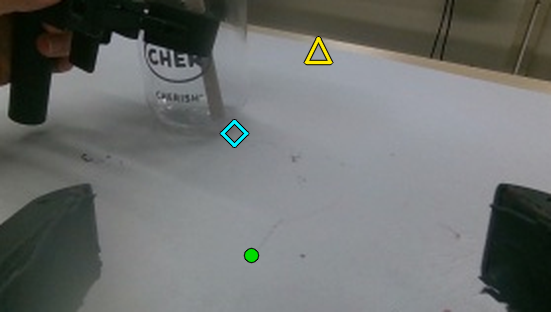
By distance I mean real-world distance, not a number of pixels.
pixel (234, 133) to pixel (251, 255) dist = 12.1 cm
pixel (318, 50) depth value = 47.0 cm
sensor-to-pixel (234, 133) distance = 29.7 cm
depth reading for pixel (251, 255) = 19.3 cm
